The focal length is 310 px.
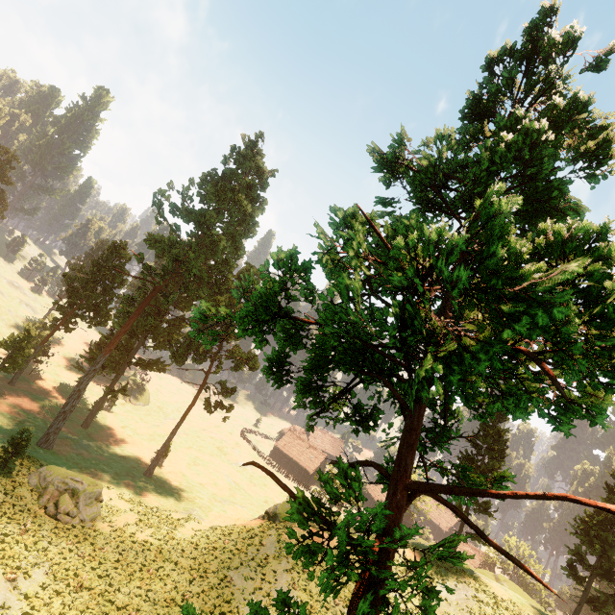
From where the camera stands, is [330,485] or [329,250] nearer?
[330,485]

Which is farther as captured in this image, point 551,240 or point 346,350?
point 346,350

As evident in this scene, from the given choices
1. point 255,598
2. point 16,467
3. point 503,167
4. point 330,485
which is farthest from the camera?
point 16,467

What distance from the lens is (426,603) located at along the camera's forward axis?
354 centimetres

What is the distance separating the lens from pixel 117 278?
44.8 metres

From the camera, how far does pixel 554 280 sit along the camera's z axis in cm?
276

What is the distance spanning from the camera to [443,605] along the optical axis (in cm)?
2473

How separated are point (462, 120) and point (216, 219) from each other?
29706 millimetres

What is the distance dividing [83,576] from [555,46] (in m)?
30.8

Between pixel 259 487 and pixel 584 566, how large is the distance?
4649 cm

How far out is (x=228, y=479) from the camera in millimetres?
52656

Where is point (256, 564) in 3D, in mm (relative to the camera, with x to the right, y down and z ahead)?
(-3811, 19057, 22797)

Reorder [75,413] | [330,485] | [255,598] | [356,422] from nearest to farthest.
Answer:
[330,485] → [356,422] → [255,598] → [75,413]

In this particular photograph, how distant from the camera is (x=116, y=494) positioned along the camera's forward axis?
29984 mm

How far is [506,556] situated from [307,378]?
18.3ft

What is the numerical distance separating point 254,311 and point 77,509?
2772cm

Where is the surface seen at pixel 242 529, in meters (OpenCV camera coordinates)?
(-5.74, 19.69, 27.22)

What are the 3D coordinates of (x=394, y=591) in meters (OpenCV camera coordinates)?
(1.02, 3.33, 3.60)

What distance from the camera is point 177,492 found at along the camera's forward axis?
125ft

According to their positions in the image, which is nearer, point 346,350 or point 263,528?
point 346,350

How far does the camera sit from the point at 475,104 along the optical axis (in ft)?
31.6

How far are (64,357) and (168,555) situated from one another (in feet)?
193

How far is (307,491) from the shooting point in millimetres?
67000
